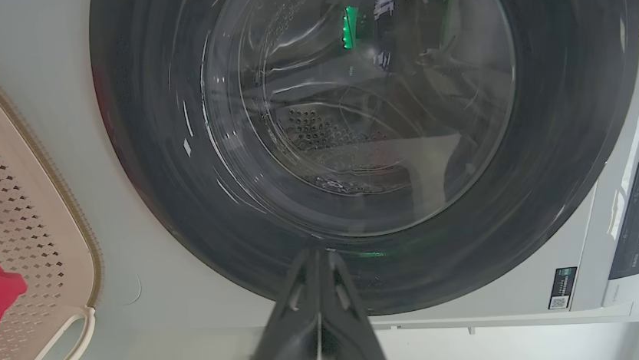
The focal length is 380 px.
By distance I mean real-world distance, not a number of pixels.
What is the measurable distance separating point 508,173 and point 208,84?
0.300m

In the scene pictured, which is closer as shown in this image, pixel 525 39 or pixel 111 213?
pixel 525 39

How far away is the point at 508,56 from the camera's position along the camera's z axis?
0.330 meters

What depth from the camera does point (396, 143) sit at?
394mm

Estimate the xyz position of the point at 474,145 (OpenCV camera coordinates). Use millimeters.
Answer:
(152, -33, 367)

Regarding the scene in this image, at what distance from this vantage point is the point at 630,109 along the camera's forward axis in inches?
12.02

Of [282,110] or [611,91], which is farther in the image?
[282,110]

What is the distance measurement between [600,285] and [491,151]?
0.195 meters

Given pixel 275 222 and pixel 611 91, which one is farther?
pixel 275 222

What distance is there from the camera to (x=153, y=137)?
357mm

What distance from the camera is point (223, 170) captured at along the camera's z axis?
15.47 inches

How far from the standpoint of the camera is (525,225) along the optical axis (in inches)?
13.24

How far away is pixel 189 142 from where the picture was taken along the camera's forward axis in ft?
1.217

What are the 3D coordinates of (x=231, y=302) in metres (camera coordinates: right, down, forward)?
(-0.116, 0.163, 0.491)

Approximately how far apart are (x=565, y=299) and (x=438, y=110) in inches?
9.81

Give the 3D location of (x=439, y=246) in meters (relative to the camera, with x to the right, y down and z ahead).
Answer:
(0.124, 0.070, 0.383)

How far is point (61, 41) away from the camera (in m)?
0.349

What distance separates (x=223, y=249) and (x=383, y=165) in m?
0.195

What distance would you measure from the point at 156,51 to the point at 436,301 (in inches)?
14.15

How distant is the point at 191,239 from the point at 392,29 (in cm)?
29.3

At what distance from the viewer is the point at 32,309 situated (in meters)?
0.363
